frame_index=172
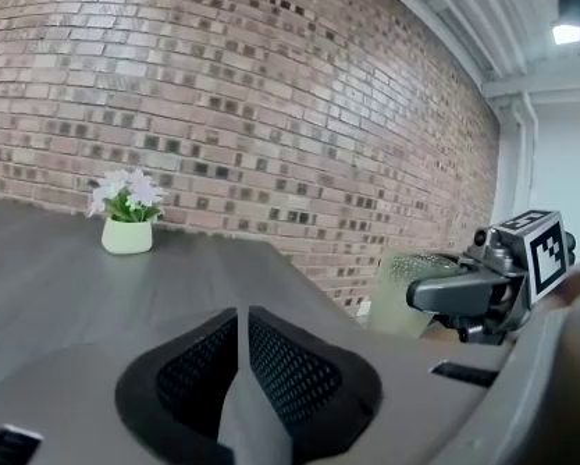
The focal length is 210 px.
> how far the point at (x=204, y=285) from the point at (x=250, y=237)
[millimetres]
I get 405 millimetres.
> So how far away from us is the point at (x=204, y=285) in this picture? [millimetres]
Roughly 413 millimetres.
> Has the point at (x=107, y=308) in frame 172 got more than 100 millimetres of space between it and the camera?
Yes.
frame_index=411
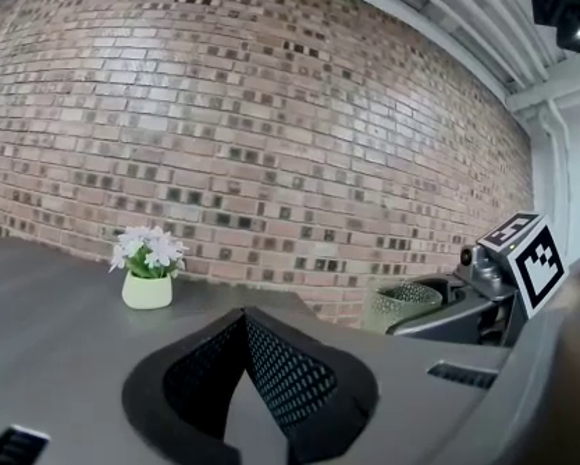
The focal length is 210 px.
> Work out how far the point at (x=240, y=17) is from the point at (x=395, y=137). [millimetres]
Estimated: 890 millimetres.
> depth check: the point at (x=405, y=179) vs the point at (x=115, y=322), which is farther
Probably the point at (x=405, y=179).
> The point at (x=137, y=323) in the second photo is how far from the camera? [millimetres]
Approximately 361 millimetres.
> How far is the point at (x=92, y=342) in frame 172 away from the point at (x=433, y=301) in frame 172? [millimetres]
They're about 357 millimetres apart.
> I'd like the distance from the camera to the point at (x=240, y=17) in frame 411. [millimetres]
About 598 millimetres from the camera.
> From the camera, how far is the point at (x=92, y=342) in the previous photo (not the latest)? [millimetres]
Close to 179 millimetres.
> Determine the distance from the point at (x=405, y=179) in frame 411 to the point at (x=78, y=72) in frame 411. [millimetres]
Close to 1511 millimetres.
